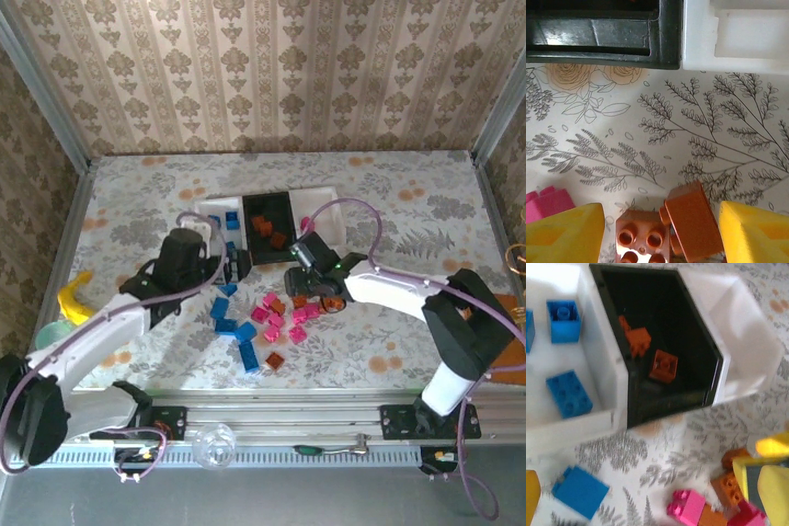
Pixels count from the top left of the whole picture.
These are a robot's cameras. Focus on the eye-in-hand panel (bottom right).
- Does aligning the hand with the blue brick seen at (581, 490) involve moving right?
= no
- How far away from the viewer does the blue brick seen at (581, 490) sit, in centimeters? Roughly is fine. Leave out the unit.
= 19
- As seen by the hand camera, should the hand move up or down to line up on the blue brick seen at (581, 490)?
= down
